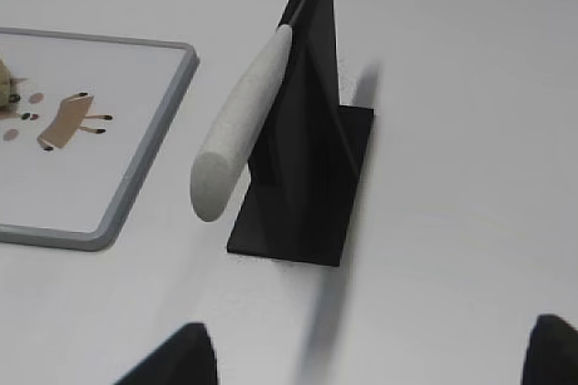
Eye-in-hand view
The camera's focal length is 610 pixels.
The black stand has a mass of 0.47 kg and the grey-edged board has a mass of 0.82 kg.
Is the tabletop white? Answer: Yes, it is.
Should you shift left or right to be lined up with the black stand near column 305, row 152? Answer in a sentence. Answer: To reach the black stand near column 305, row 152, the hand has to go left.
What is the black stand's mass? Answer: 0.47 kg
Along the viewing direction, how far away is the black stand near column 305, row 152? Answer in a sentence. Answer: From the viewpoint of this photo, the black stand near column 305, row 152 is 0.398 m away.
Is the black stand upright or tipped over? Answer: Upright.
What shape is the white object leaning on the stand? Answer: It is long and rod-like with a rounded end.
